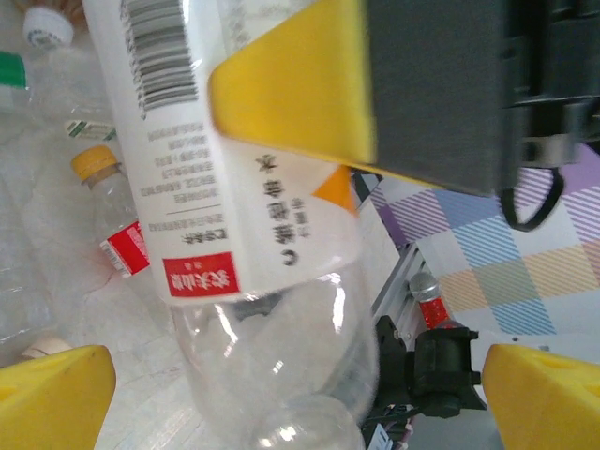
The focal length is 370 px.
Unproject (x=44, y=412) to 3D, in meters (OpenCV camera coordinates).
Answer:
(-0.047, 0.035, 0.069)

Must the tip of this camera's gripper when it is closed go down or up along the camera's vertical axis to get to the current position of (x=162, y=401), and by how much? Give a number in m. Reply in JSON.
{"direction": "down", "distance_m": 0.105}

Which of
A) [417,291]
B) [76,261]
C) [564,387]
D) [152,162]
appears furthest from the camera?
[417,291]

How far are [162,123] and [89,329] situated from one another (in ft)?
0.789

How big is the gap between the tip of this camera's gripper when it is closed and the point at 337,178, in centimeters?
4.9

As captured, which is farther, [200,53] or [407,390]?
[407,390]

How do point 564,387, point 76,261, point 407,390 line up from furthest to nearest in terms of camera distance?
point 407,390 → point 76,261 → point 564,387

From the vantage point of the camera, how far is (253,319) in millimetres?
100

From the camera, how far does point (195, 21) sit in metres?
0.082

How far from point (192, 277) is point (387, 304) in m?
0.534

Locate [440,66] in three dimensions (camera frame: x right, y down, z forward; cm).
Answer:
(2.9, -3.2, 7.4)

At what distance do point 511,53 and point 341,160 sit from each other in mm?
49

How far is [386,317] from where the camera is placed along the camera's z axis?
556mm

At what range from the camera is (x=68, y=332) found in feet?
0.850

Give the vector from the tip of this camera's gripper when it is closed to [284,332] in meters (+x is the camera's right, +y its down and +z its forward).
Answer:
(-0.004, -0.006, 0.009)

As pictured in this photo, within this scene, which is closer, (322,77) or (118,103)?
(322,77)

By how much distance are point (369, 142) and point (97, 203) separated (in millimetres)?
286

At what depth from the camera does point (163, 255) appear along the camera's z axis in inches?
3.70

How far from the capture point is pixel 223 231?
0.089m

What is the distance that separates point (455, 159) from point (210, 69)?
2.30 inches

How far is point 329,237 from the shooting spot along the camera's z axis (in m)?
0.097

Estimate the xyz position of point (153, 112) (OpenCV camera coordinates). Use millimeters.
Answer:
(-34, -27, 87)

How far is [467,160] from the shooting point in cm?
8.0

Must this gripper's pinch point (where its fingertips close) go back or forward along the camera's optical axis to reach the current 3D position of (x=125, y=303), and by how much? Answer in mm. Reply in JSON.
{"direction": "forward", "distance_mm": 200}

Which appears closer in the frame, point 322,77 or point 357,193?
point 322,77

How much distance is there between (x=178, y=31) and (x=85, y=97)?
0.756 feet

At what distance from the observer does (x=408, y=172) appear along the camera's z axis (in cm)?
7.8
